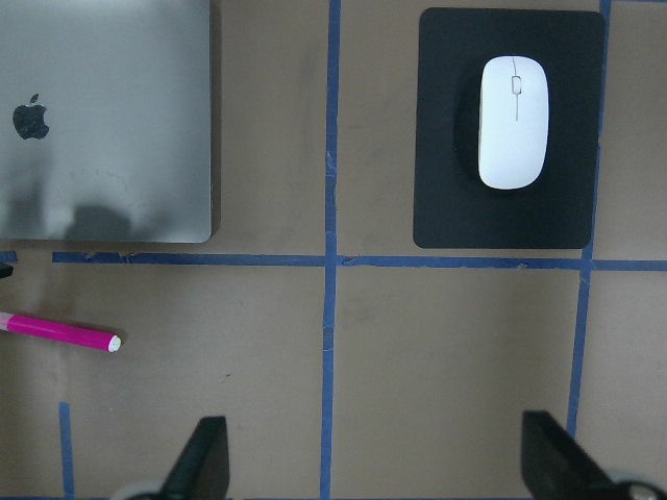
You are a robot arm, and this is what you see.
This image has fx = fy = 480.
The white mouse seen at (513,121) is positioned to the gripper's right.
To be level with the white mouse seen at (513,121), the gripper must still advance 26.0 centimeters.
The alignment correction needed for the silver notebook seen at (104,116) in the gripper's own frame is 21.0 centimeters to the left and 14.3 centimeters up.
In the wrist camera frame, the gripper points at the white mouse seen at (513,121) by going up.
